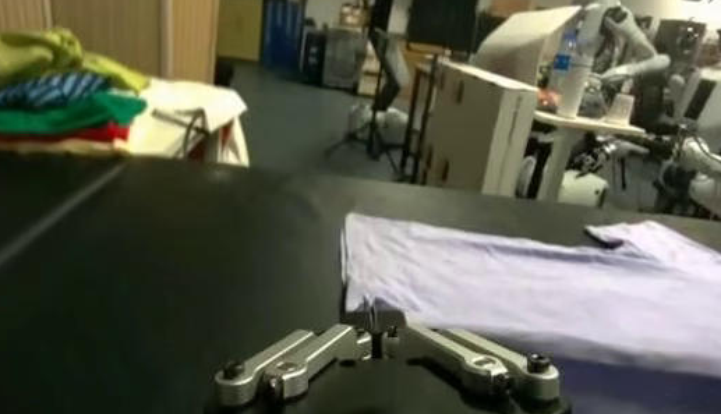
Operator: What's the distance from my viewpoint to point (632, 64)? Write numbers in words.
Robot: two hundred fifty-nine centimetres
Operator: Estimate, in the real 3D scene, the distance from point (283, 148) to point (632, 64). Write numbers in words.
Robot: two hundred thirty-one centimetres
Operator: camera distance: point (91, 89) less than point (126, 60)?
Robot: yes
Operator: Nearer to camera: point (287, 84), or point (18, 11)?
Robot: point (18, 11)
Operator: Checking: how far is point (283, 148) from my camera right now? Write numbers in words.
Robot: three hundred forty-five centimetres
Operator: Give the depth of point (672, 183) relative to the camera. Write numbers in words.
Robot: two hundred six centimetres
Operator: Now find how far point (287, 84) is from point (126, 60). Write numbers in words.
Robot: four hundred twelve centimetres
